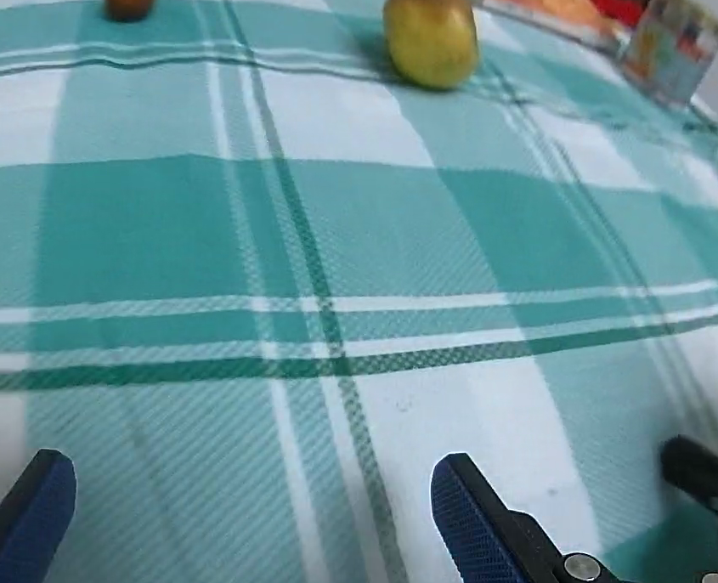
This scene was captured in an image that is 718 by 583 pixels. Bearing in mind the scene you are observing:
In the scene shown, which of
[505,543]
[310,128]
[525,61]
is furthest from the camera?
[525,61]

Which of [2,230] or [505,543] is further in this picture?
[2,230]

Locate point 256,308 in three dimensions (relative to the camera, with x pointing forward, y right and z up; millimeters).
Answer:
(162, -32, -5)

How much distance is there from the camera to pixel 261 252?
0.177 m

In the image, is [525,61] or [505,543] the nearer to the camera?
[505,543]

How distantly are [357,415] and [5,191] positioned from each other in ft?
0.490

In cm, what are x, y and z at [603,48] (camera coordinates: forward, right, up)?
(51.2, 29.4, 27.4)

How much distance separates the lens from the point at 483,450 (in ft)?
0.516

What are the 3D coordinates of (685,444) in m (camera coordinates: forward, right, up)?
(0.171, 0.131, -0.055)

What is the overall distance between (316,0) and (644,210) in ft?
0.873

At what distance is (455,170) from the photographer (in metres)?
0.247

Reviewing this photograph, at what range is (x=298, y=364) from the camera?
0.155 metres

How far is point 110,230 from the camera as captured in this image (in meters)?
0.164

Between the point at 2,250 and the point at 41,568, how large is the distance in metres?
0.115

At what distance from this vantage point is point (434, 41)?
257 millimetres

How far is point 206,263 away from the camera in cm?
16.7

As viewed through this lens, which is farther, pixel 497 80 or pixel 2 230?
pixel 497 80

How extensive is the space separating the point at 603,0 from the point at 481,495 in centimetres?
137.1

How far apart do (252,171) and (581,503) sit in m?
0.173

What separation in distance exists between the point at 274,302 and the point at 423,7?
0.190 metres

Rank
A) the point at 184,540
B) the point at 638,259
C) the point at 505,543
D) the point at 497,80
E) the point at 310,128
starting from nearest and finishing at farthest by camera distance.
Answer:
1. the point at 505,543
2. the point at 184,540
3. the point at 310,128
4. the point at 638,259
5. the point at 497,80

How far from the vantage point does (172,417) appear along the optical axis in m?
0.132

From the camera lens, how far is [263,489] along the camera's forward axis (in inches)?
5.06
